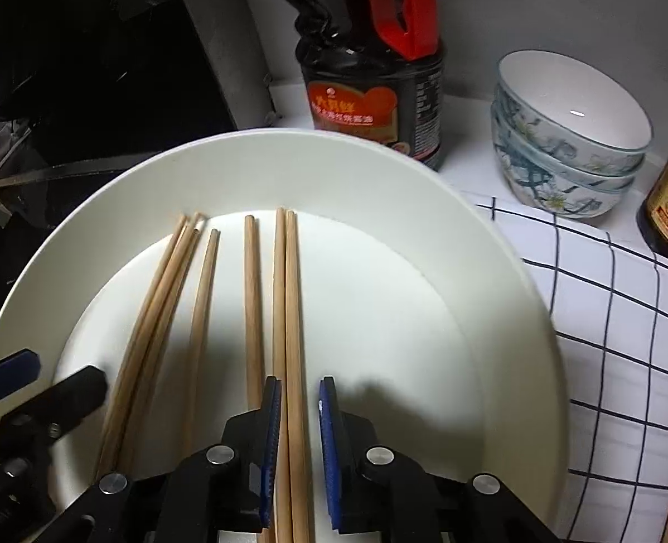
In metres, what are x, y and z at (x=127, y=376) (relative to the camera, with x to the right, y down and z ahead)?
(-0.112, 0.055, 0.157)

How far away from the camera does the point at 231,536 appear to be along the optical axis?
0.383 ft

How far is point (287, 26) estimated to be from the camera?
0.847 feet

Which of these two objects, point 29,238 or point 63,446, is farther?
point 29,238

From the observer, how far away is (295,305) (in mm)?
176

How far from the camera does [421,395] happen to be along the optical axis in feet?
0.482

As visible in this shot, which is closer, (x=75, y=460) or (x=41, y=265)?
(x=75, y=460)

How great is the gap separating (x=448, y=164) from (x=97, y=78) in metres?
0.340

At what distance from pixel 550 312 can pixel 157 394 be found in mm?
233

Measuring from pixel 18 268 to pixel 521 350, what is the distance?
1.228 feet

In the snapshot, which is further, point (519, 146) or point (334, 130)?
point (334, 130)

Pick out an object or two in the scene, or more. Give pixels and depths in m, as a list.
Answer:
- plate (491, 287): 0.128 m

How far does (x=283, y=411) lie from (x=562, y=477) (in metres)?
0.119

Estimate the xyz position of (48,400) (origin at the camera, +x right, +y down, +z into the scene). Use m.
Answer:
(-0.104, 0.044, 0.086)

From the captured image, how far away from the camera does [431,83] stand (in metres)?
0.188

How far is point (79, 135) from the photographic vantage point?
1.062ft

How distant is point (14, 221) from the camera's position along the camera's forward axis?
0.804 ft

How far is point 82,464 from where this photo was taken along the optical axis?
0.447 ft
